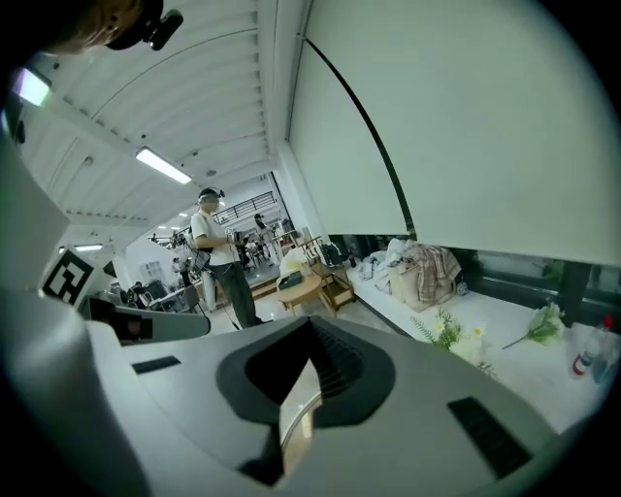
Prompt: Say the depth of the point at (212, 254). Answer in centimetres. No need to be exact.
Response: Its depth is about 131 centimetres.

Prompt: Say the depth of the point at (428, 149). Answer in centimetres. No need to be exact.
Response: Its depth is about 49 centimetres.

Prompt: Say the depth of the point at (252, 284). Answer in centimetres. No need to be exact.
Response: Its depth is about 336 centimetres.

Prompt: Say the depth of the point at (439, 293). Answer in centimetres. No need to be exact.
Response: Its depth is about 59 centimetres.

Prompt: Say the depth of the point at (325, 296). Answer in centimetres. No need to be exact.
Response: Its depth is about 163 centimetres.

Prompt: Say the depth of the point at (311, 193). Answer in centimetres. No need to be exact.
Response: Its depth is about 243 centimetres.

